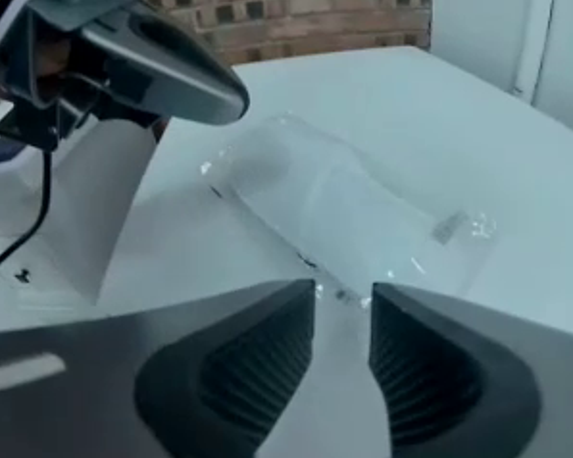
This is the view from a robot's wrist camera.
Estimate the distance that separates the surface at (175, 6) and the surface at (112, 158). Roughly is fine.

~406 mm

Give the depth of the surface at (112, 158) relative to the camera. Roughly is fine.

~601 mm

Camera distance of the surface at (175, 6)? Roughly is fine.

~591 mm

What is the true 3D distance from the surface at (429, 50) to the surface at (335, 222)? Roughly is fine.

~782 mm

